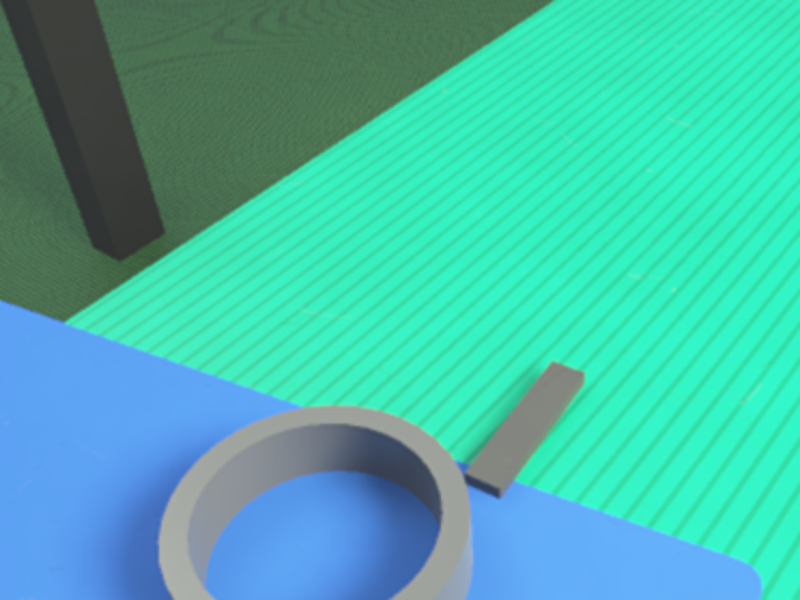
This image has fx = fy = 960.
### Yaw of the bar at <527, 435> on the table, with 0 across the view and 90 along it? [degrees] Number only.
56

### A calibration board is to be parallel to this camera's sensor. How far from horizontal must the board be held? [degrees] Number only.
51

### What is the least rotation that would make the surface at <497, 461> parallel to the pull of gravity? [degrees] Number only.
90

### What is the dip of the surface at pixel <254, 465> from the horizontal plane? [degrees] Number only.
90

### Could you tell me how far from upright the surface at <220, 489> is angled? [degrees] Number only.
1

